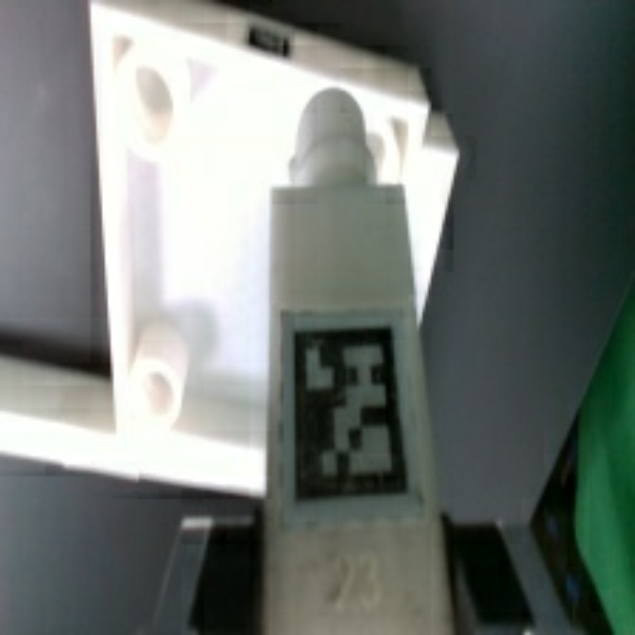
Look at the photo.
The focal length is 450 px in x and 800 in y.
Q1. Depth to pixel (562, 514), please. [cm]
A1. 128.3cm

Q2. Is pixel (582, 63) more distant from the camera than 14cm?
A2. Yep

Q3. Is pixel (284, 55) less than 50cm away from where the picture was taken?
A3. Yep

